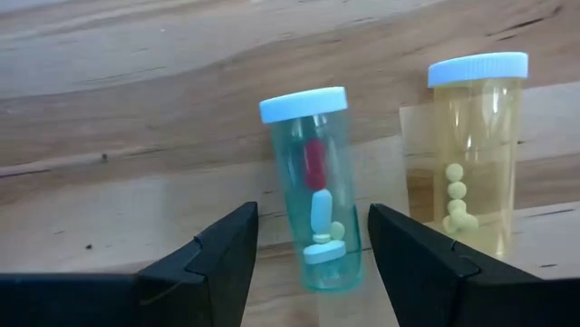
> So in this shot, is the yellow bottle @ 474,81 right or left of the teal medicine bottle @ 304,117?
right
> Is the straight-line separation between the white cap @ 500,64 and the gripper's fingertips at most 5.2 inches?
yes
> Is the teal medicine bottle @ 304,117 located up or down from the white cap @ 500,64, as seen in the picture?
down
